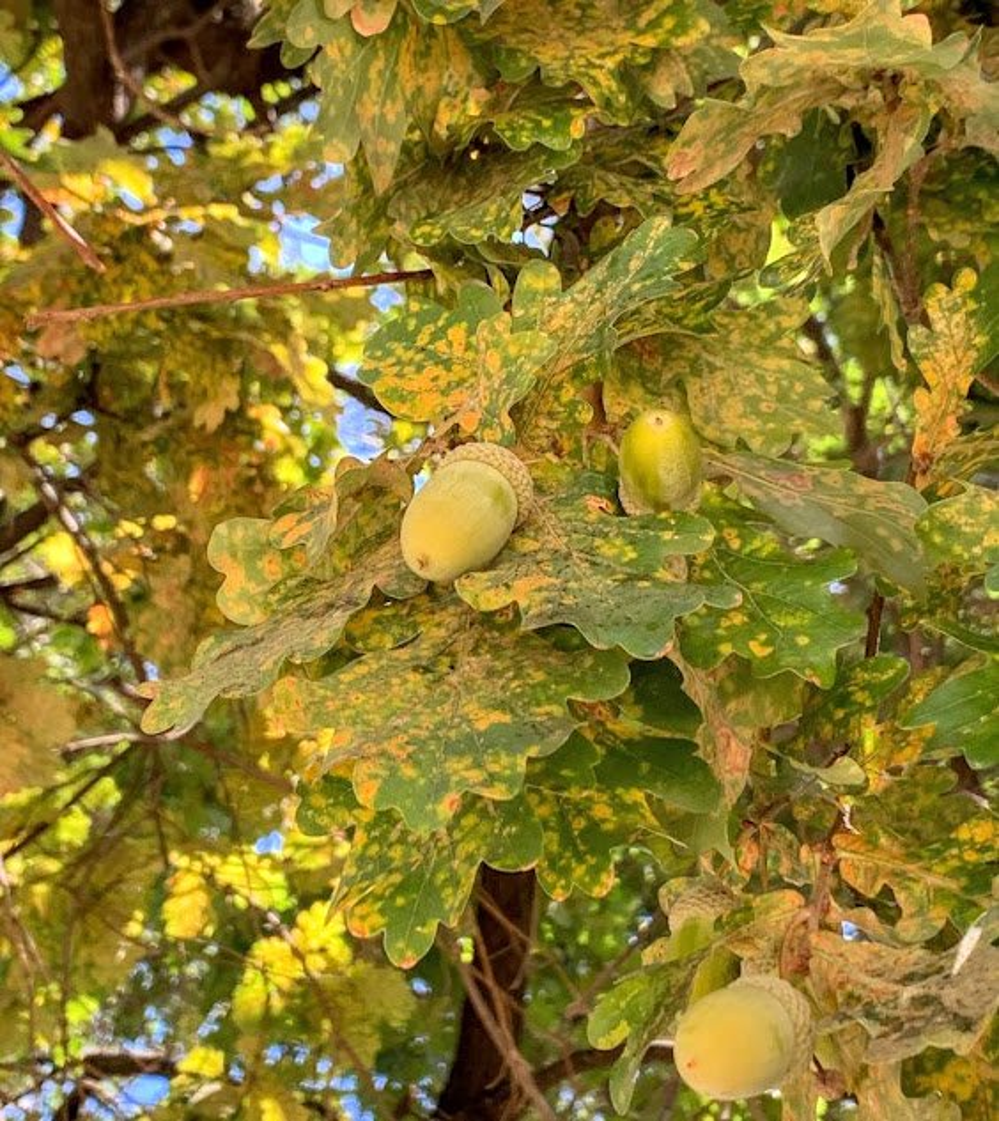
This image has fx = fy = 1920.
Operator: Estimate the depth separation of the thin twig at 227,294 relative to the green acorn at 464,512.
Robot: 4.6in
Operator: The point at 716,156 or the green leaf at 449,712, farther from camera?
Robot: the point at 716,156
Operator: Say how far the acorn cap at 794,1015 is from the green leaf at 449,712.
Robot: 3.2in
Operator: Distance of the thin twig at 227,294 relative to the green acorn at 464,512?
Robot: 5.5in
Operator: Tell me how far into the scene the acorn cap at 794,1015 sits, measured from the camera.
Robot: 13.0in
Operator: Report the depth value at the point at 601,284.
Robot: 13.9in
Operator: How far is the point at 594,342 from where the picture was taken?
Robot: 13.8in
